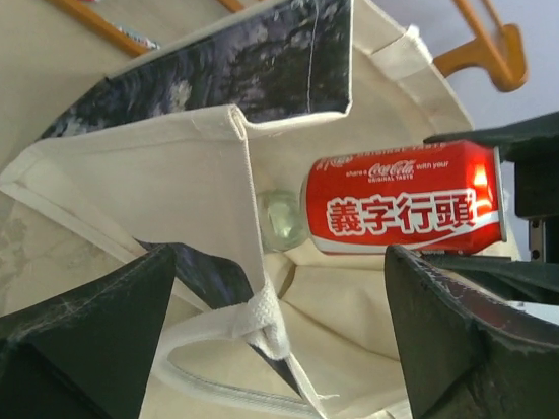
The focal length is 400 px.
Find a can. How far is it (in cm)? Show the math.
Position in the image: (403, 208)
Endpoints: (304, 210), (499, 194)
Size in pixels = sqrt((499 - 304)**2 + (210 - 194)**2) = 196 px
Physical size ~ 10.7 cm
Depth = focal length * physical size / size in pixels = 400 * 10.7 / 196 = 21.8 cm
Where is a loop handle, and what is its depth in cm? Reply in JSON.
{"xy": [261, 321], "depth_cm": 16.5}
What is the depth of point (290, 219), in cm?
39.1
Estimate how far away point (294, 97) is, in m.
0.22
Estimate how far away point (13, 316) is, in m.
0.08
